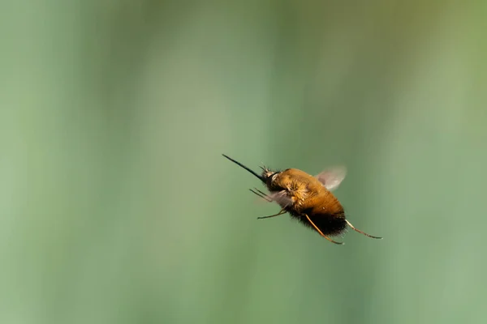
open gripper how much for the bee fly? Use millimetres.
Approximately 7 mm.

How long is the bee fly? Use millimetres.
It's about 21 mm long.

